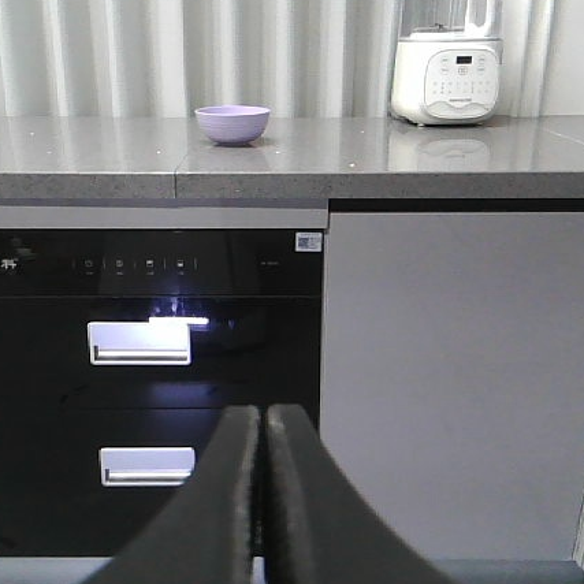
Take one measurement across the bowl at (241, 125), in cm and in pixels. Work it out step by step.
True span ≈ 11.6 cm
Endpoints: (198, 125), (266, 125)
Span in pixels = 266 − 198 = 68 px
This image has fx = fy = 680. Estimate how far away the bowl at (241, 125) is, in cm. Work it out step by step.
Distance from the camera = focal length × true span ÷ span in pixels = 680 × 11.6 ÷ 68 = 116.0 cm
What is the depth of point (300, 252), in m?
1.03
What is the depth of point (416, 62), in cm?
135.2
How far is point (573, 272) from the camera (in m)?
1.03
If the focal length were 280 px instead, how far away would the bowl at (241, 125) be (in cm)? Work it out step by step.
Distance from the camera = focal length × true span ÷ span in pixels = 280 × 11.6 ÷ 68 = 47.8 cm
